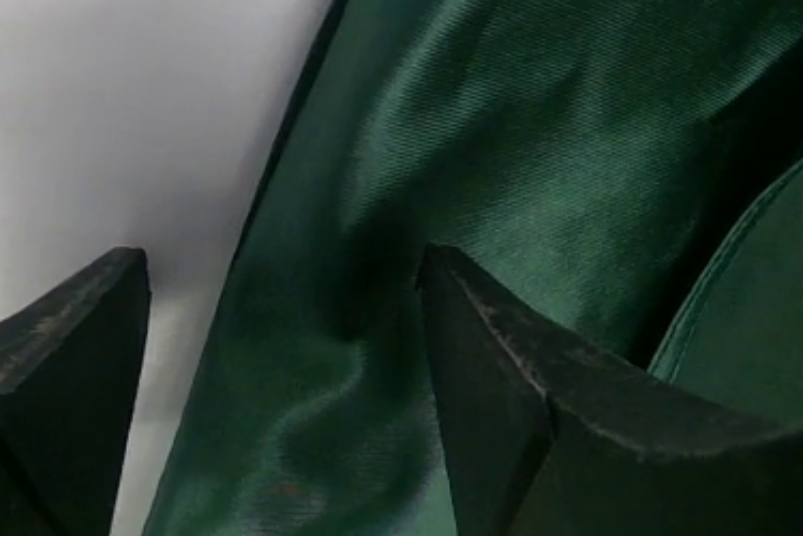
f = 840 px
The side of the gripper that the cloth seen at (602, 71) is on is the right.
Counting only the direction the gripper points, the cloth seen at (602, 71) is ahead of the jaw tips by 26 millimeters.
